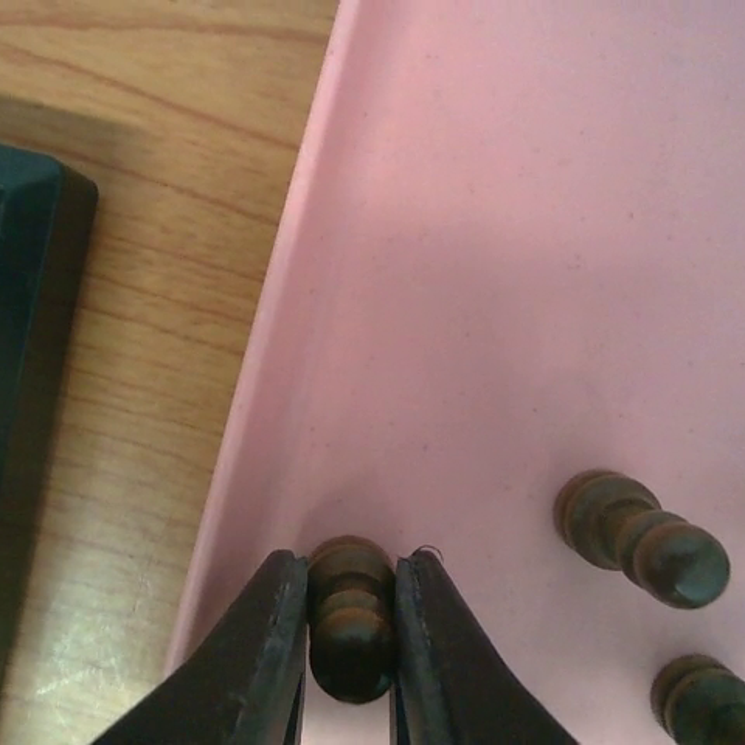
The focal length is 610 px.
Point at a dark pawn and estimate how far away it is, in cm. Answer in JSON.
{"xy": [615, 523], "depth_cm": 8.8}
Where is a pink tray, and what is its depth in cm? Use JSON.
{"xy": [559, 256], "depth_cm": 9.9}
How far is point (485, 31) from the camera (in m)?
0.10
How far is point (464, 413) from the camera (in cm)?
10.0
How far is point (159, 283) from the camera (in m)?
0.10
